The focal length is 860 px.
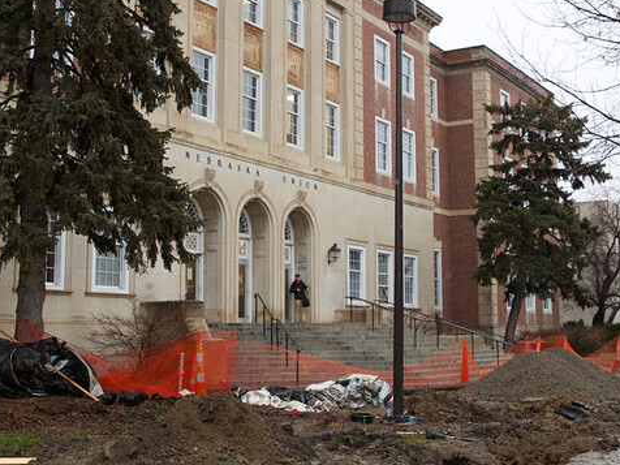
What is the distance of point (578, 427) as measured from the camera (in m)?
14.3

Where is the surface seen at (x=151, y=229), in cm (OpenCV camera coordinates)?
(-286, -4, 1562)

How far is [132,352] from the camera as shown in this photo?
62.3 feet

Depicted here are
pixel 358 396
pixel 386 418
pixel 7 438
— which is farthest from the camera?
pixel 358 396

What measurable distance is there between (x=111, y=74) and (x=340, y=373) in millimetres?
9486

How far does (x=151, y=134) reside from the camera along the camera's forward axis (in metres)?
16.3

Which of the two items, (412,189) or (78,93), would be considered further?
(412,189)

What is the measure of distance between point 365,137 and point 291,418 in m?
20.8

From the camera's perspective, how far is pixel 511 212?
33711mm

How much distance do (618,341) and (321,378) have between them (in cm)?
1645

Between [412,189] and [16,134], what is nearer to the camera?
[16,134]

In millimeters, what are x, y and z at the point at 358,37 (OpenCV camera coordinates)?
(1953, -7728, 33842)

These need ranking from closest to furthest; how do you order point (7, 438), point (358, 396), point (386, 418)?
point (7, 438)
point (386, 418)
point (358, 396)

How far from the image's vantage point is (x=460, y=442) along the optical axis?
41.0 feet

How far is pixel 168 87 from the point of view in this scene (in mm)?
16640

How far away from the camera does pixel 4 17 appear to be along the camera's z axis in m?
15.5

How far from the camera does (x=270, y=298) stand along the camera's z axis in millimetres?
28092

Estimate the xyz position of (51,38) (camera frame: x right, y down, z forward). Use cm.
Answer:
(-441, -331, 1483)

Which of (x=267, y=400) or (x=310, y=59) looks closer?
(x=267, y=400)

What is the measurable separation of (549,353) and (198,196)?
11.5 m

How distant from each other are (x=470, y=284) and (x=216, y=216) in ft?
57.8

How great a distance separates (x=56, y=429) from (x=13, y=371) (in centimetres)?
260

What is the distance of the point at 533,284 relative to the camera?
3322cm
